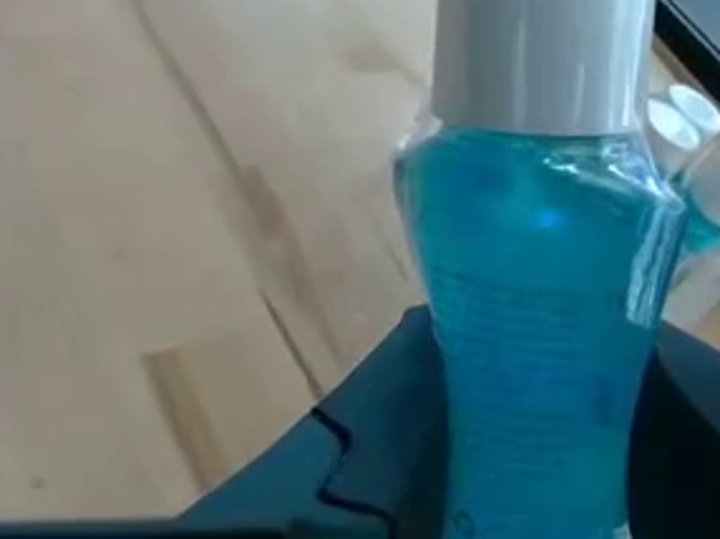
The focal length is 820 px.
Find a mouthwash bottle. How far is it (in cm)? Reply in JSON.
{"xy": [532, 396], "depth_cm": 8.7}
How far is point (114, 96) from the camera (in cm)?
28.9
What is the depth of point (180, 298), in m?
0.248
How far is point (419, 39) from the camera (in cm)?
40.9
